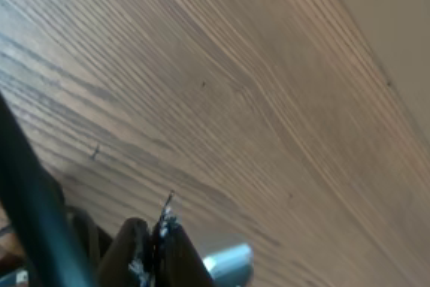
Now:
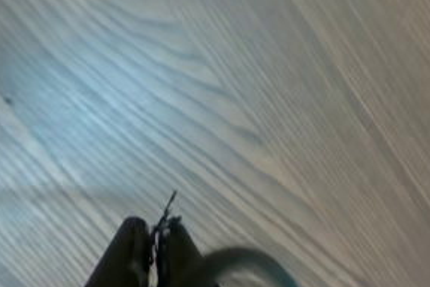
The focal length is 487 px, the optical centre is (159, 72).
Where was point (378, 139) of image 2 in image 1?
out of view
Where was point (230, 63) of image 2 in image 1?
out of view
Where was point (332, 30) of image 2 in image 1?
out of view
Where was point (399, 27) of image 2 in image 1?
out of view
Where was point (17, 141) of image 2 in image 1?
out of view
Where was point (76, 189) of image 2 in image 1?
out of view
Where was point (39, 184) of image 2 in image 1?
out of view
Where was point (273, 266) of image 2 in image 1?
out of view
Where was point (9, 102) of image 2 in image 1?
out of view
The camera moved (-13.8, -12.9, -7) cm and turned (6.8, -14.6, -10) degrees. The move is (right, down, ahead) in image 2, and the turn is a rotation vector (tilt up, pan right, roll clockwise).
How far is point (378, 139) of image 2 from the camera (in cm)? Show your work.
Same point in image 1: out of view, so can't triangulate
Estimated depth ≈ 42.5 cm
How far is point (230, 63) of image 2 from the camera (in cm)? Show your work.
Same point in image 1: out of view, so can't triangulate
Estimated depth ≈ 36.4 cm
